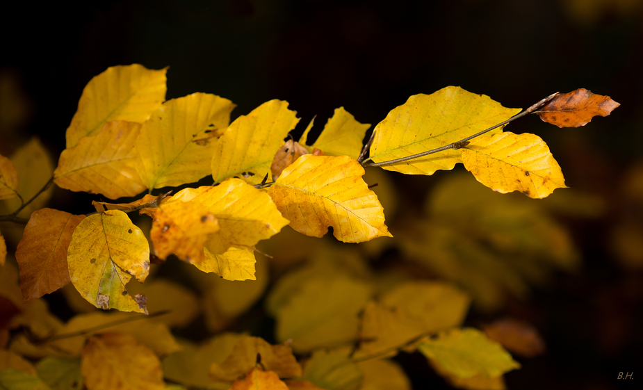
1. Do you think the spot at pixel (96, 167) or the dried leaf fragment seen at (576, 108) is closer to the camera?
The dried leaf fragment seen at (576, 108)
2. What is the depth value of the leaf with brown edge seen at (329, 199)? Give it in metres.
Approximately 0.211 metres
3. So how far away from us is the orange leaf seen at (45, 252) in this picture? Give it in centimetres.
Approximately 21.8 centimetres
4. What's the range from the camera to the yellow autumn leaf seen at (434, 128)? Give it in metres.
Approximately 0.220 metres
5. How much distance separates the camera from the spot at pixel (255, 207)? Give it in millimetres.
Approximately 187 millimetres
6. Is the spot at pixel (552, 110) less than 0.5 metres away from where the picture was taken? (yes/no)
Yes
